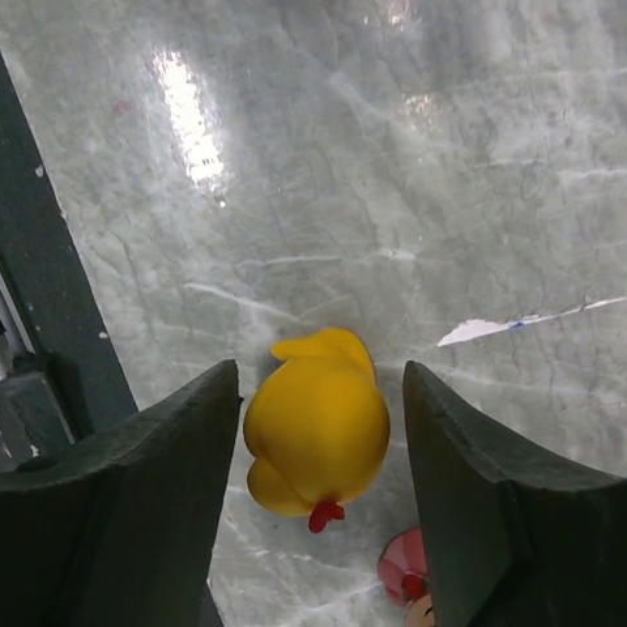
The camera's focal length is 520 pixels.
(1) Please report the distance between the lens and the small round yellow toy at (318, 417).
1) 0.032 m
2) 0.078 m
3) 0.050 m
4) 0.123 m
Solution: 4
